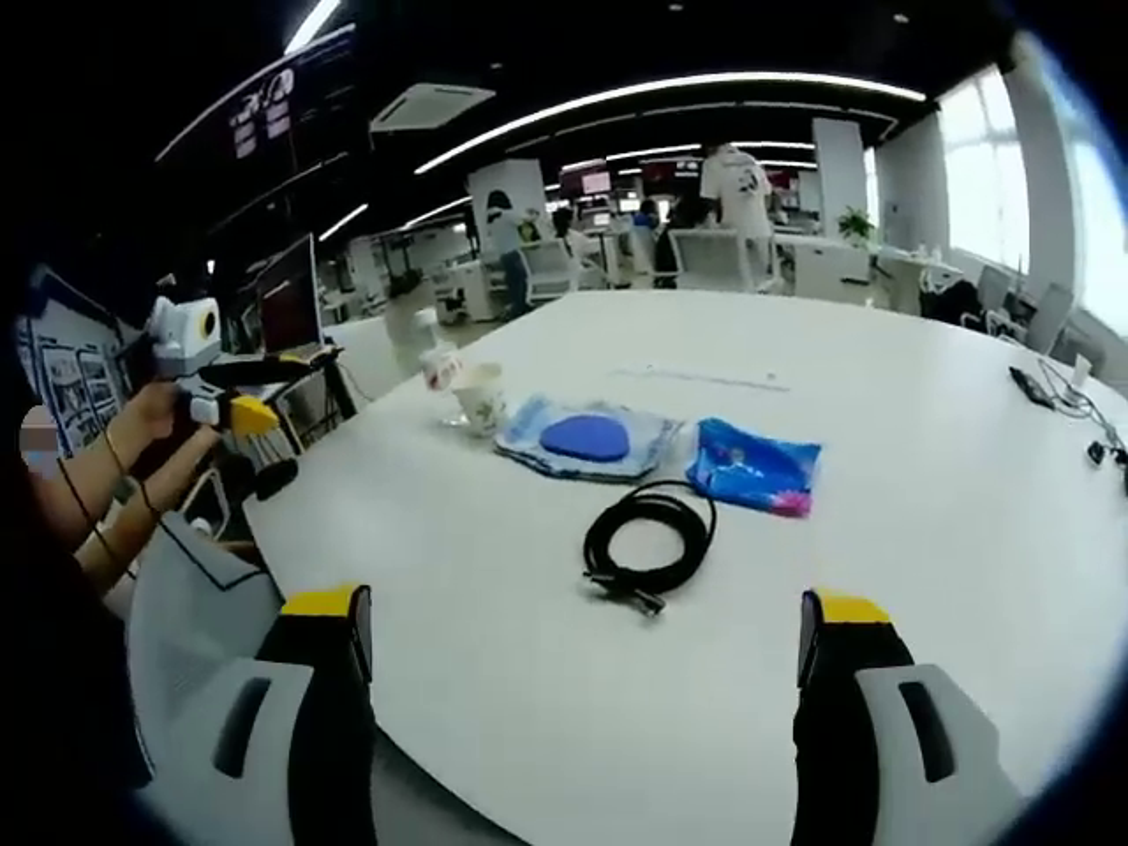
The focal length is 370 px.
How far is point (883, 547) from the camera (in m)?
0.23
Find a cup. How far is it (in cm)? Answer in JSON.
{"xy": [476, 386], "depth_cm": 45.2}
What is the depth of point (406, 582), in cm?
29.8
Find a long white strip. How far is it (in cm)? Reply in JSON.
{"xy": [362, 207], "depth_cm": 450.1}
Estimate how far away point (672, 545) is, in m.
0.30
